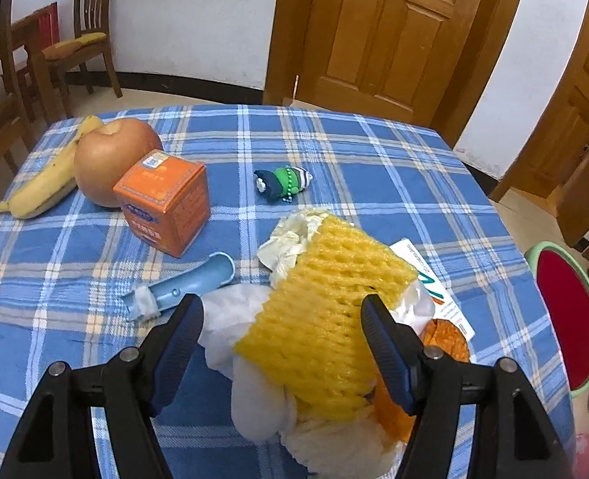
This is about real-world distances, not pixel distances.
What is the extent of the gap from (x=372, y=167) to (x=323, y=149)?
5.4cm

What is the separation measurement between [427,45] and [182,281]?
4.720 ft

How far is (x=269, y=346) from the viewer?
0.10 m

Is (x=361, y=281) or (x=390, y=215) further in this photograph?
(x=390, y=215)

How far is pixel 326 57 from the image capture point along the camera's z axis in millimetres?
1202

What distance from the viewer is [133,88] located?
1344mm

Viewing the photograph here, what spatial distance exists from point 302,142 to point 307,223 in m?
0.14

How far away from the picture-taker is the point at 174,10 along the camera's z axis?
0.92m

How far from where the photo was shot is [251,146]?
0.25 m

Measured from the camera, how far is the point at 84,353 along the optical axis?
0.389 ft

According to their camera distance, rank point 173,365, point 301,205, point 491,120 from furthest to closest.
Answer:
point 491,120
point 301,205
point 173,365

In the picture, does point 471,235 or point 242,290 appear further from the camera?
point 471,235

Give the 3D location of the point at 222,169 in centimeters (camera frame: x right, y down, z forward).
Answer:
(-6.2, -6.0, 22.8)

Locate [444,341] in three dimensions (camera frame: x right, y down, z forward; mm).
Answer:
(76, 52, 118)

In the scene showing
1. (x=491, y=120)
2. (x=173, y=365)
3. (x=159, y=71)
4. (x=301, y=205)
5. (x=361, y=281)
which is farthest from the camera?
(x=159, y=71)

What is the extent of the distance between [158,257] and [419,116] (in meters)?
1.50

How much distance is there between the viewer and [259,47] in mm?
1041

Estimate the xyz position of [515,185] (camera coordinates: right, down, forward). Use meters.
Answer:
(1.493, -0.341, 1.391)

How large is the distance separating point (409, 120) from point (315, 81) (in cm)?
56.0

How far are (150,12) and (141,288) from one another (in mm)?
1597

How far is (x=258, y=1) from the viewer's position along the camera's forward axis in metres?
0.86

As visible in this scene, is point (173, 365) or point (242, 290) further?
point (242, 290)

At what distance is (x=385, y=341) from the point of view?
86 millimetres
